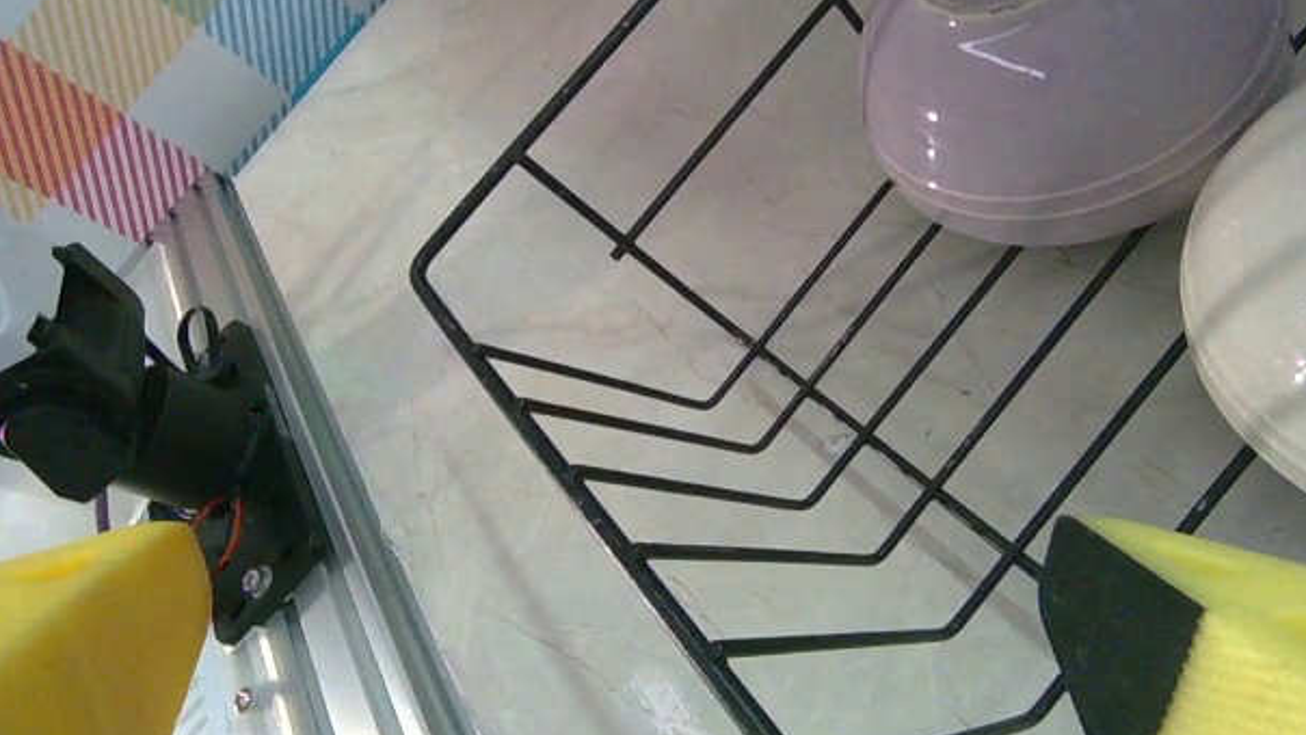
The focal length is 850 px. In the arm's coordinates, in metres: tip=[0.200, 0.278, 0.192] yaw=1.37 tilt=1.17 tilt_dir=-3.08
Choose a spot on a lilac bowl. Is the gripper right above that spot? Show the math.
Lilac bowl: pixel (1075, 48)
Where the gripper would land: (986, 732)
Gap right in the picture ≈ 0.073 m
Gap up in the picture ≈ 0.131 m
Picture right, in the arm's axes = (cos(yaw), sin(yaw)) = (cos(1.37), sin(1.37)) = (0.199, 0.980)
Picture up, in the arm's axes = (-sin(yaw), cos(yaw)) = (-0.980, 0.199)
Move = gap right × picture right + gap up × picture up = 0.073 × (0.199, 0.980) + 0.131 × (-0.980, 0.199) = (-0.114, 0.098) m
Goal = tip + move = (0.200, 0.278) + (-0.114, 0.098) = (0.086, 0.376) m
Length of the move = √((-0.114)² + 0.098²) = 0.150 m
Lined up (within 0.02 m)? 0.150 ≥ 0.02, so no
